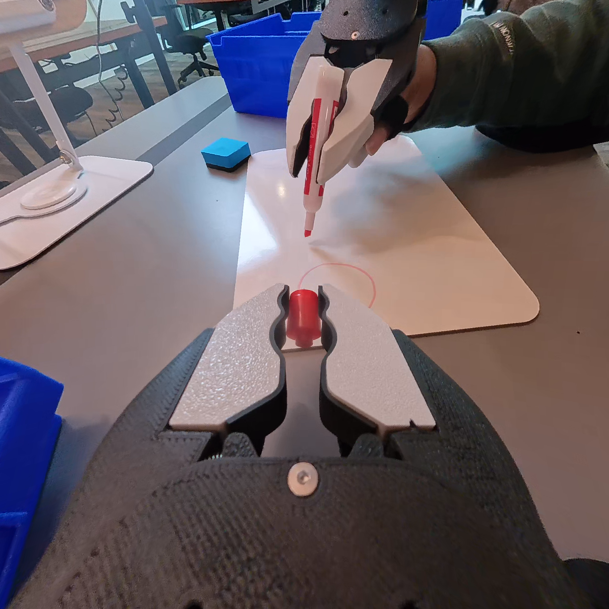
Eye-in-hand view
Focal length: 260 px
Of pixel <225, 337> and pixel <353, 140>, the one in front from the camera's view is pixel <225, 337>.
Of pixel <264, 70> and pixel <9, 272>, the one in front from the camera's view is pixel <9, 272>.
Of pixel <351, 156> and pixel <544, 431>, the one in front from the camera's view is pixel <544, 431>.
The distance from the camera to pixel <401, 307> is 0.20 meters.
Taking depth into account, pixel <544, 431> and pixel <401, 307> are 0.11 meters apart.
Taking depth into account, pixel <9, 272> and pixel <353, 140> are 0.35 meters apart.
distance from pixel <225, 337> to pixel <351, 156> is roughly 0.17 meters
